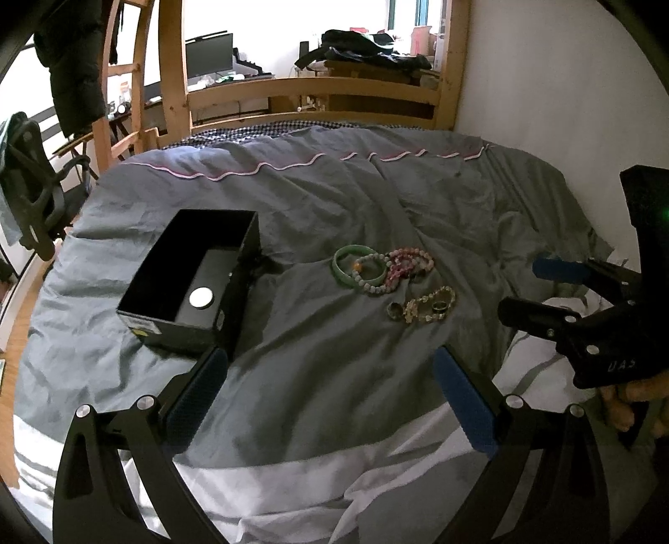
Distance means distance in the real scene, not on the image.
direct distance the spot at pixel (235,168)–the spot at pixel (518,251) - 0.56 m
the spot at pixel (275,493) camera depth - 0.14 m
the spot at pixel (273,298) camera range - 0.29 m
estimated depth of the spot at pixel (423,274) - 0.33 m
